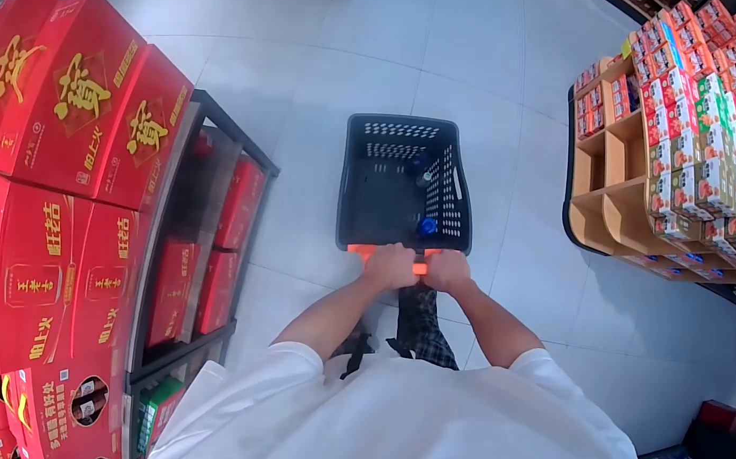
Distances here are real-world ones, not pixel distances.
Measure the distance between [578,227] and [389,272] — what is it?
1310 millimetres

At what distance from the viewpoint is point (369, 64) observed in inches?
62.16

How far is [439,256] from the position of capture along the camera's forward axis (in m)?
0.66

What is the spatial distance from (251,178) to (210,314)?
55.5cm

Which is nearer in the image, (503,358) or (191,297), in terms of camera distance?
(503,358)

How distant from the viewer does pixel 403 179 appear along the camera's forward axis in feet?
4.80

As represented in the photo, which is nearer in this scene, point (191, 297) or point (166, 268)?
point (166, 268)

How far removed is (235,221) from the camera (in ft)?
3.90

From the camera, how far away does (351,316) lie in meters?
0.51

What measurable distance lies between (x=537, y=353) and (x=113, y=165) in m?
0.78

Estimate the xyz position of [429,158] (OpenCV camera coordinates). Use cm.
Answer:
(25.1, -28.3, 129.2)

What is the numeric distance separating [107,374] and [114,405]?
0.12 metres

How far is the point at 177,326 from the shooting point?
93.6 centimetres

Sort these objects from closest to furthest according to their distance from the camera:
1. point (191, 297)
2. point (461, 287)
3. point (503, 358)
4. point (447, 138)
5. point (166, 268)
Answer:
point (503, 358)
point (461, 287)
point (166, 268)
point (191, 297)
point (447, 138)

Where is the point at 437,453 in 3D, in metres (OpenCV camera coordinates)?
(0.060, 0.175, 0.211)

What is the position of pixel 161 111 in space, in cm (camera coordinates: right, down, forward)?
(-44.8, -26.4, 58.8)

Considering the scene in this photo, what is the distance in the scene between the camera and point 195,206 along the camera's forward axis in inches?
37.00

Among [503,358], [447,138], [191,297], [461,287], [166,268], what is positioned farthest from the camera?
[447,138]

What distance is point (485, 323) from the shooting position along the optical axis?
19.92 inches

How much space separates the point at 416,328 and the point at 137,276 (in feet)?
2.49

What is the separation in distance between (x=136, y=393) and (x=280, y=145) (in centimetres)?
127.6

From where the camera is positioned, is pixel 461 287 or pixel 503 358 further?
pixel 461 287

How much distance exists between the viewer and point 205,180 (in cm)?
97.4
